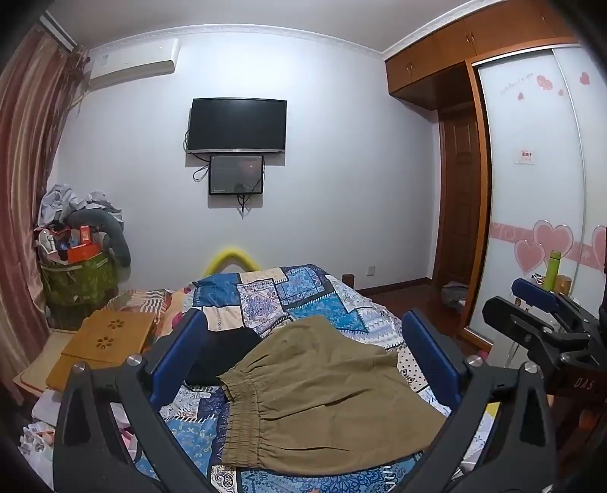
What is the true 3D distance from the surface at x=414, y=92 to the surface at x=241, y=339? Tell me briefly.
approx 244 cm
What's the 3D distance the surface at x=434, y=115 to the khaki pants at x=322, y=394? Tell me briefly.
Looks like 294 cm.
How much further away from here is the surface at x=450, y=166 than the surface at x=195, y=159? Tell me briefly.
by 53 cm
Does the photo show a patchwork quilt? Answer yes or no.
yes
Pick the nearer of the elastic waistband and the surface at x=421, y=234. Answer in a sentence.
The elastic waistband is in front.
